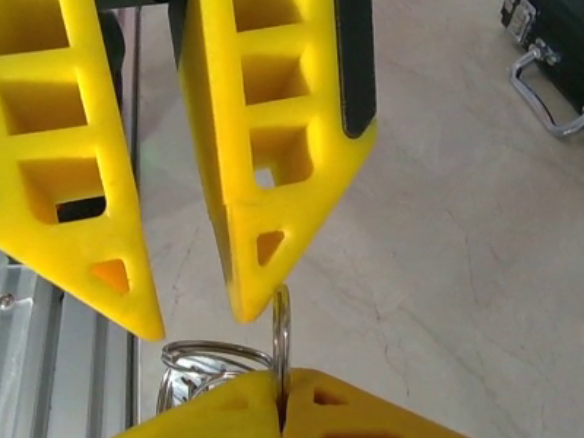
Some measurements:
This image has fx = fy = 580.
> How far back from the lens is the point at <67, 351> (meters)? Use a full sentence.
Along the camera's viewing axis, the point at <67, 351> is 0.343 m out.
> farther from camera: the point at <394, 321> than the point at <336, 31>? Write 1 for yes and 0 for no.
1
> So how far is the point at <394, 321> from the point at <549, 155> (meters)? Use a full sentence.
A string stretched from the point at <394, 321> to the point at <549, 155> would measure 0.222 m.
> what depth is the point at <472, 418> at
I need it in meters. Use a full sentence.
From the viewpoint of this photo, the point at <472, 418> is 0.331 m away.
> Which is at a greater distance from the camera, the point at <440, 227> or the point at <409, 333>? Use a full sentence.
From the camera's viewpoint, the farther of the point at <440, 227> and the point at <409, 333> is the point at <440, 227>.
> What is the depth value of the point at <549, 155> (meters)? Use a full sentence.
Seen from the camera, the point at <549, 155> lies at a depth of 0.483 m.
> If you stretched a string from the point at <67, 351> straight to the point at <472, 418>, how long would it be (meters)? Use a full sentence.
The point at <67, 351> and the point at <472, 418> are 0.238 m apart.
